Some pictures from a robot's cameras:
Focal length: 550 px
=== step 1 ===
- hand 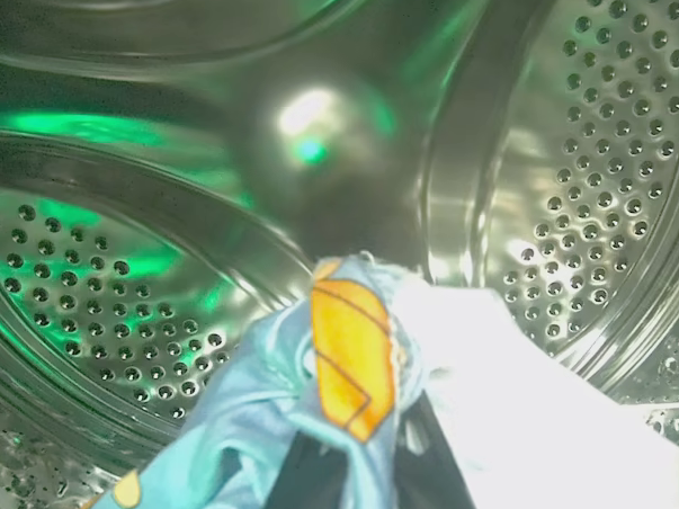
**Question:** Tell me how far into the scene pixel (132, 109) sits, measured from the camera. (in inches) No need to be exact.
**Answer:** About 13 inches

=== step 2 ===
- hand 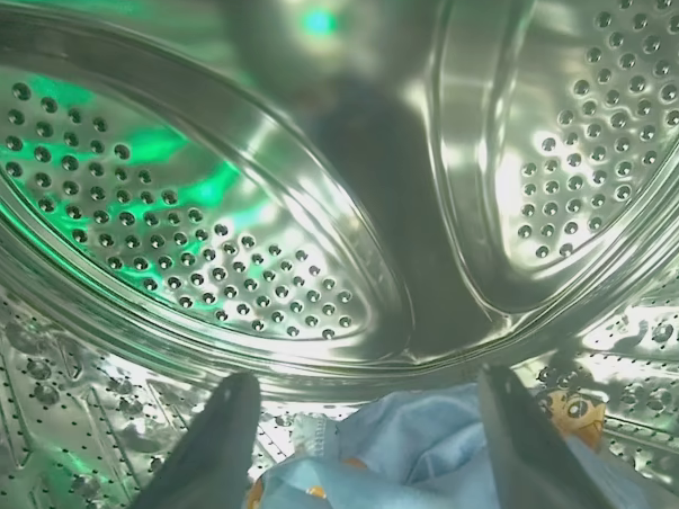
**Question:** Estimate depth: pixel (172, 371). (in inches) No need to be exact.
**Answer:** About 16 inches

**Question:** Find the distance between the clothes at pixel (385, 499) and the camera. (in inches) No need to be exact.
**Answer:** About 6 inches

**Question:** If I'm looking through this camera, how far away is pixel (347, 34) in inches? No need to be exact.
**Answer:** About 12 inches

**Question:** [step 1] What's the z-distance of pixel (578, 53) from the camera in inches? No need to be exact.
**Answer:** About 13 inches

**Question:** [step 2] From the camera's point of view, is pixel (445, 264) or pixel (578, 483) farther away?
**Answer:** Pixel (445, 264)

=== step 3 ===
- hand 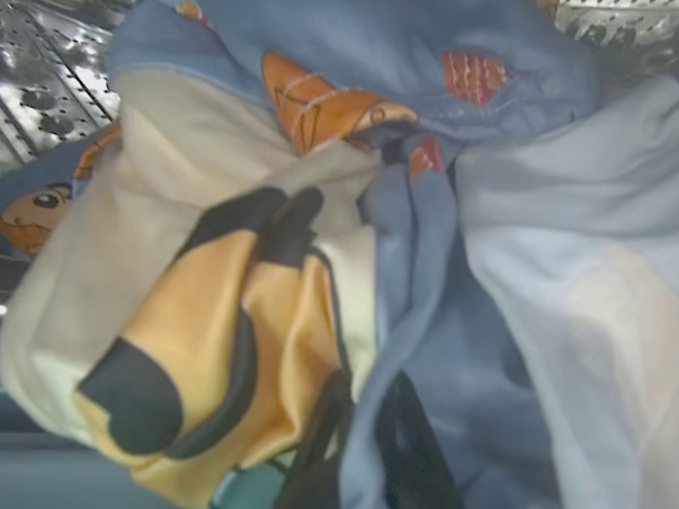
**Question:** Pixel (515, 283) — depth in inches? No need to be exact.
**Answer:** About 4 inches

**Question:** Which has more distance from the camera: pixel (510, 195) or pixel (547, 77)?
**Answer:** Pixel (547, 77)

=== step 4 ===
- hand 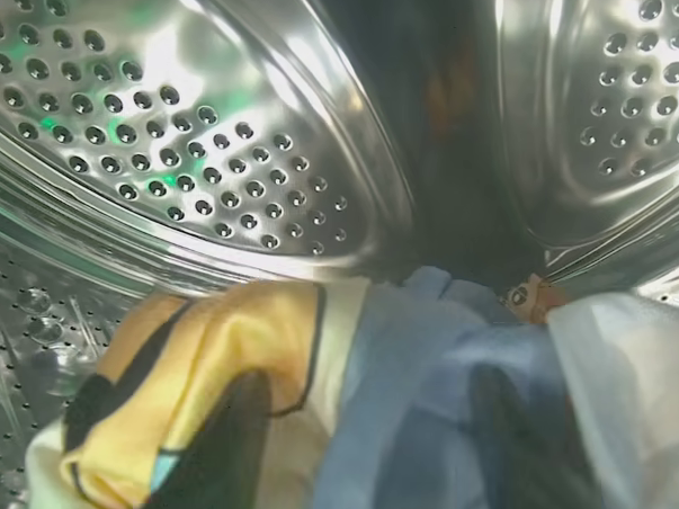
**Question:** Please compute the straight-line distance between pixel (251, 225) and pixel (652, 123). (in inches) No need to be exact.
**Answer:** About 9 inches

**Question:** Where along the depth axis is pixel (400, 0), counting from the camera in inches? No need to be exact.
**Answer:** About 9 inches

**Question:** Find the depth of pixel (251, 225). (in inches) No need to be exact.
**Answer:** About 13 inches

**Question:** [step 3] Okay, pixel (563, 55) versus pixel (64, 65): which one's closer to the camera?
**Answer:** Pixel (563, 55)

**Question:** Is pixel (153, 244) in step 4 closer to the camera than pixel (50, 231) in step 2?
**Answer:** Yes

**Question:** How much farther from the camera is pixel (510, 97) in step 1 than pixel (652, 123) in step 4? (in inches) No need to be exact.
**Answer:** 2 inches

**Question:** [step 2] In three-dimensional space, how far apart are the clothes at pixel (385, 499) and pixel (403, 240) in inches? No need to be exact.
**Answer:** About 9 inches

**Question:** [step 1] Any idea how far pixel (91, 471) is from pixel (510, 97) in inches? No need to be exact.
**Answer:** About 14 inches

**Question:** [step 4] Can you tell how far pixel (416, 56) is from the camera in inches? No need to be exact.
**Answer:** About 9 inches

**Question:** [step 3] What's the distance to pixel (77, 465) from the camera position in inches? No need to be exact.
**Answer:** About 4 inches

